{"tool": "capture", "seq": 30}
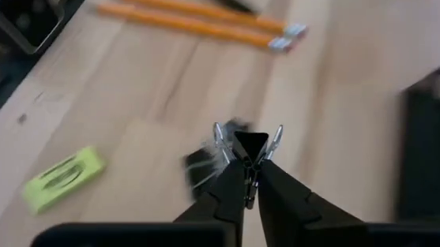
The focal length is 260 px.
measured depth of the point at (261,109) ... 20.8 centimetres
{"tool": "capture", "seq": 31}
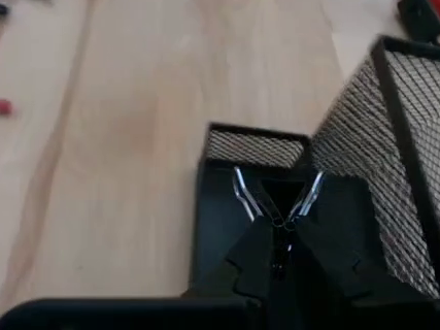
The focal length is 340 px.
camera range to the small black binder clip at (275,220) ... 9.9 centimetres
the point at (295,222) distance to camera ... 9.6 centimetres
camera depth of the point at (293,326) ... 14.8 centimetres
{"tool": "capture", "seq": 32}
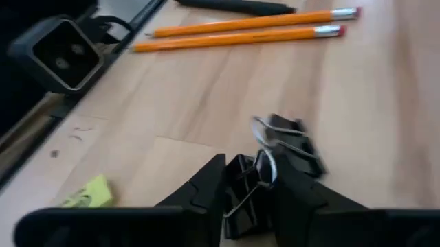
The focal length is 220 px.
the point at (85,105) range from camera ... 18.0 centimetres
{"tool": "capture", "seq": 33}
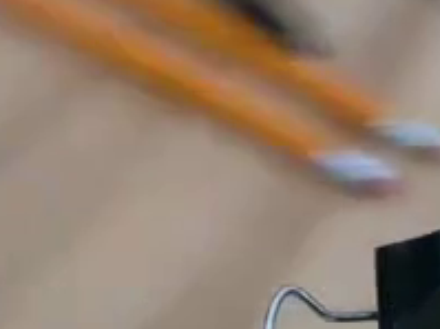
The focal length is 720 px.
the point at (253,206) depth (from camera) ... 18.8 centimetres
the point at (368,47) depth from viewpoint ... 22.8 centimetres
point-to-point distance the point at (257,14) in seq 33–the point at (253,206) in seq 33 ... 6.4 centimetres
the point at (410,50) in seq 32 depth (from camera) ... 13.6 centimetres
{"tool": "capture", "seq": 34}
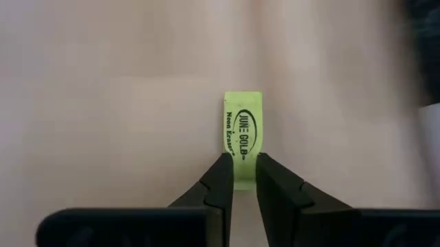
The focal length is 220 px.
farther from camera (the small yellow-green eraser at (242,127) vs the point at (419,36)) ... the point at (419,36)
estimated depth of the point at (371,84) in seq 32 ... 12.9 centimetres
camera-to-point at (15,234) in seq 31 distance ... 15.4 centimetres
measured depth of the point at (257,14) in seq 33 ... 22.0 centimetres
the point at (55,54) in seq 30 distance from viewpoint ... 20.8 centimetres
